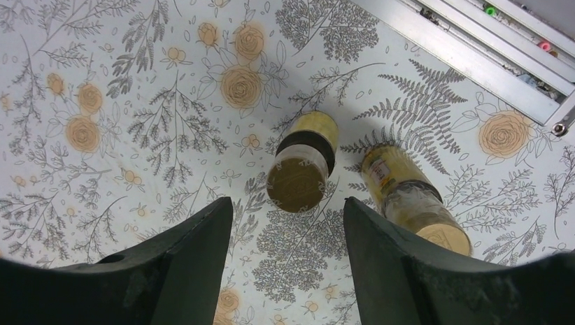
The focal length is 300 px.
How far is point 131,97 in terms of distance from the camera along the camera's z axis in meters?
0.30

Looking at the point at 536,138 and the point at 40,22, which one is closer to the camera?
the point at 536,138

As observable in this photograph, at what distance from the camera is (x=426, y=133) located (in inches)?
10.68

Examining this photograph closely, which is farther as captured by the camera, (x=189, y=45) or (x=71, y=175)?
(x=71, y=175)

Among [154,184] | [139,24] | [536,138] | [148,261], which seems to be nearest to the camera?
[148,261]

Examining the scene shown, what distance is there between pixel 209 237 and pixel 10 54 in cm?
35.3

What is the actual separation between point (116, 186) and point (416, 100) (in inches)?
12.52

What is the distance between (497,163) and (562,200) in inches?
2.65

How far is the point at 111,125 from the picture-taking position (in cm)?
31.2

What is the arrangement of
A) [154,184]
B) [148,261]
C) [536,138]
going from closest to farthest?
[148,261] → [536,138] → [154,184]

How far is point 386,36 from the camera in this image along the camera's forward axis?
0.26 metres

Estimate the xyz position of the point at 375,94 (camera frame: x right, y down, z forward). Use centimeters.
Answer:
(7.9, -6.0, 26.9)

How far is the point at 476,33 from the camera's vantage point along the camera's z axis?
26.6 cm

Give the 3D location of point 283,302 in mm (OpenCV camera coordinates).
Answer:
(-4, 158, 337)

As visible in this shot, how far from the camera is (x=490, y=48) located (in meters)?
0.27

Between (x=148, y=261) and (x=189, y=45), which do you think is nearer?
(x=148, y=261)

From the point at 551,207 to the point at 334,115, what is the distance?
215mm

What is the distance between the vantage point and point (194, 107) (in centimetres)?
29.5

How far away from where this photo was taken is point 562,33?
0.891 feet

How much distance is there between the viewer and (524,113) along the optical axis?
271 millimetres

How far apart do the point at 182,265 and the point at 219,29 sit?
0.25 m

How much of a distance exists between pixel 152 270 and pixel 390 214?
0.13m

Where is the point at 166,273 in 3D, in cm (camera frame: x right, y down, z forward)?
(-2.9, 2.6, 7.1)
